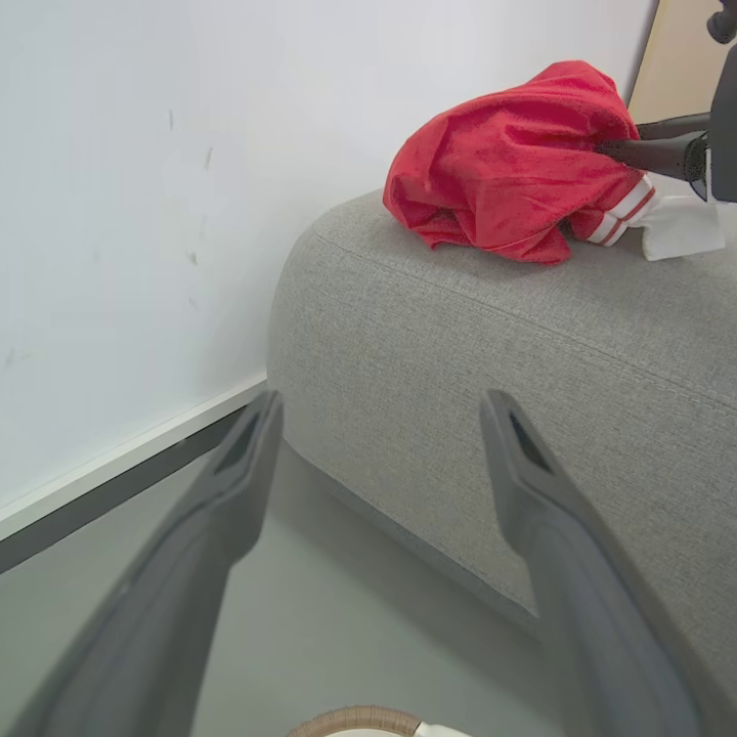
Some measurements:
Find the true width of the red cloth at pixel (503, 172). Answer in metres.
0.118 m

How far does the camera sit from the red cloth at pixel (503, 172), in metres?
0.314 m

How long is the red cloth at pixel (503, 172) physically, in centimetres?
17.0 cm

